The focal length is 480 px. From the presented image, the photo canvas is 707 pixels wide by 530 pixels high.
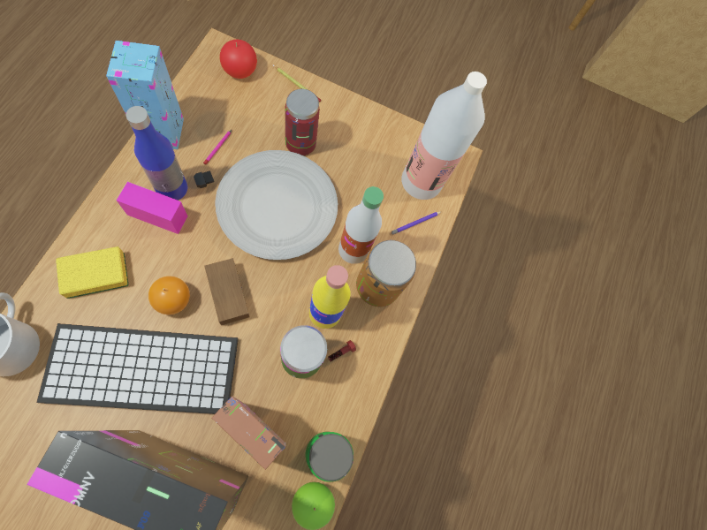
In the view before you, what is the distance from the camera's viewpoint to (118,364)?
0.798 metres

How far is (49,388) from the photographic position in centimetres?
77.3

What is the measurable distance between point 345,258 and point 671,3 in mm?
1523

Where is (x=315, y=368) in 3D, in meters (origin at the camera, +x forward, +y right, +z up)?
(0.750, -0.060, -0.163)

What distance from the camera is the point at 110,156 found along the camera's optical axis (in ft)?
5.196

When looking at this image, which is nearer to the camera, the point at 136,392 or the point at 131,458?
the point at 131,458

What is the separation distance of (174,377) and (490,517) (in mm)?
1048

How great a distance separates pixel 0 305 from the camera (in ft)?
4.560

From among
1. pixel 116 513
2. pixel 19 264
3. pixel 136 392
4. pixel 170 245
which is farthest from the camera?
pixel 19 264

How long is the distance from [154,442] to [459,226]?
1228 millimetres

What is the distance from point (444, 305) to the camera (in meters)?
1.569

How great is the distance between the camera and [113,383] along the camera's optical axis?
788mm

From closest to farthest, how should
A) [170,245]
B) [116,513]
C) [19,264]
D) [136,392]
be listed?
[116,513], [136,392], [170,245], [19,264]

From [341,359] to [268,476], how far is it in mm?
228

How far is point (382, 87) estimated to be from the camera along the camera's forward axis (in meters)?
1.818

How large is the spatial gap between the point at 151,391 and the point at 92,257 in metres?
0.258

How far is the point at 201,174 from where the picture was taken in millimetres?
932

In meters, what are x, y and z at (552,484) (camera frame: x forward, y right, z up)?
(1.430, 0.595, -0.656)

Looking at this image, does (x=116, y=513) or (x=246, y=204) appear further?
(x=246, y=204)

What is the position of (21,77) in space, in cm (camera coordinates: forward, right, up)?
(163.5, -113.3, 64.1)

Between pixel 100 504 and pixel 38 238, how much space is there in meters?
1.246

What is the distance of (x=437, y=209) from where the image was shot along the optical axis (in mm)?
991

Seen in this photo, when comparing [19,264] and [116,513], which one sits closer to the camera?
[116,513]
